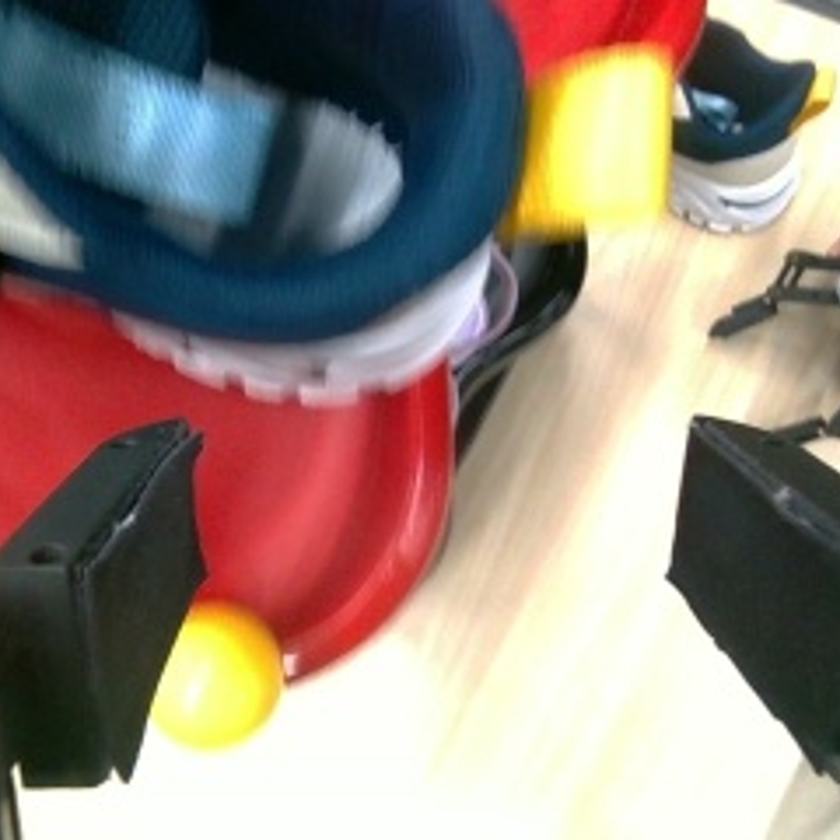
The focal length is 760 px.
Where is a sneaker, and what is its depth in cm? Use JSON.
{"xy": [747, 96], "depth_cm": 45.1}
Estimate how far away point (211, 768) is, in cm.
49.6
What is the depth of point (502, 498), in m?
0.504
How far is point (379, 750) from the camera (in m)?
0.489
